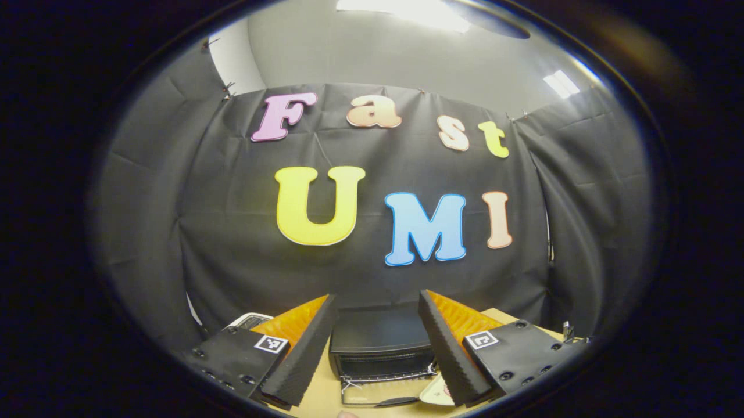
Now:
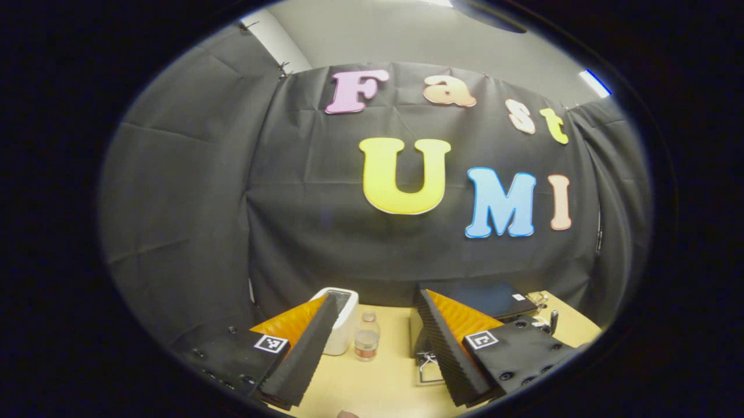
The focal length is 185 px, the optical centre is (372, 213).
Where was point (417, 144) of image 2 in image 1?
[331, 172]
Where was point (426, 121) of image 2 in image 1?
[344, 146]
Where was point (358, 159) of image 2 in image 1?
[273, 189]
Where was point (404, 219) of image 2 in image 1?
[318, 249]
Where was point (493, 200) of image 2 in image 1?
[414, 225]
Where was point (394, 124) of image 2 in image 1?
[312, 151]
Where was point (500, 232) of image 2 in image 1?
[425, 258]
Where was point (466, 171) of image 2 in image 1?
[383, 198]
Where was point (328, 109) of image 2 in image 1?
[253, 136]
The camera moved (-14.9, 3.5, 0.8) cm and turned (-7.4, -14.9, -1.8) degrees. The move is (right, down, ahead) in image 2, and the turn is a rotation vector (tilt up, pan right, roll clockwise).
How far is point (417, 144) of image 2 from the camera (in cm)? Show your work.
In image 1: (331, 172)
Lens distortion: too large to triangulate
Estimated depth ≈ 66.8 cm
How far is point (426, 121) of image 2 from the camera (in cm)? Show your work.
In image 1: (344, 146)
Lens distortion: too large to triangulate
Estimated depth ≈ 66.6 cm
